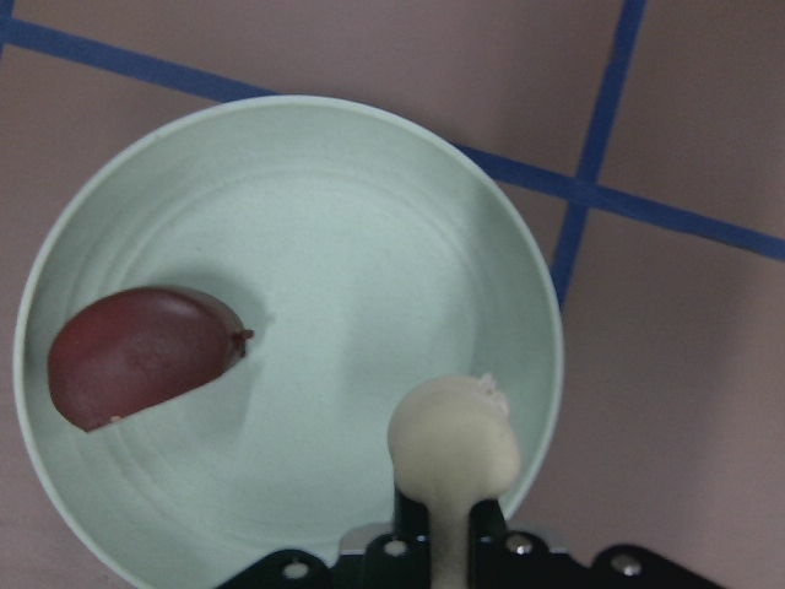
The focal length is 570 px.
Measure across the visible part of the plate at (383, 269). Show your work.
Physical span ≈ 21.0 cm
Opposite edges: (17, 404), (543, 260)
Span in pixels = √((543 - 17)² + (404 - 260)²) = 545 px
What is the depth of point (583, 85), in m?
0.261
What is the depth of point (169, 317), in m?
0.210
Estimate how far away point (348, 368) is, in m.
0.251
